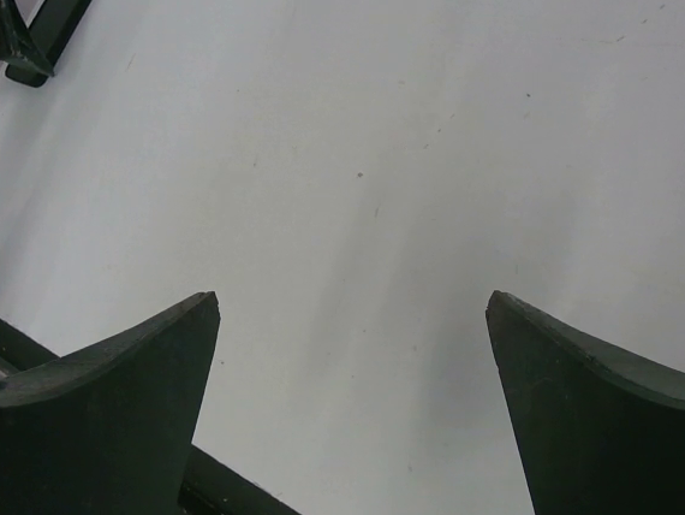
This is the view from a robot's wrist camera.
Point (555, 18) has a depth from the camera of 352 mm.
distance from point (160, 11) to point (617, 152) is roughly 508 mm
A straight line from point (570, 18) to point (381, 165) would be 181 mm long.
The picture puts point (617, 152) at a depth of 309 mm.
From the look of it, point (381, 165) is 376 mm from the camera.
